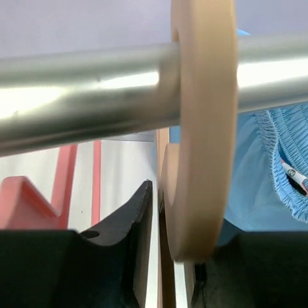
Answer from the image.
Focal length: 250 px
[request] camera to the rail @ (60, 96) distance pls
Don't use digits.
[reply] Five centimetres.
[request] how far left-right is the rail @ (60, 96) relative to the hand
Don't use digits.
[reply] Two centimetres left.
